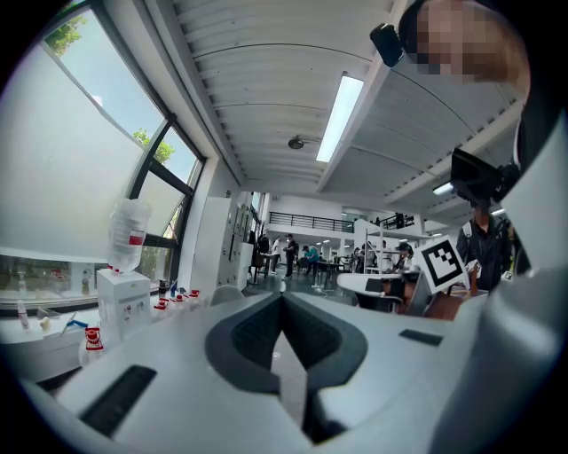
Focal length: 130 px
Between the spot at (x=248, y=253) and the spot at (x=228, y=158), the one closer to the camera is the spot at (x=228, y=158).
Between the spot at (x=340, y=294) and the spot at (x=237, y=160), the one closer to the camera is the spot at (x=237, y=160).
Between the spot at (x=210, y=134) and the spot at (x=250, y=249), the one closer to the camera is the spot at (x=210, y=134).
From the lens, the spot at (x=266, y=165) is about 2.56 m away.
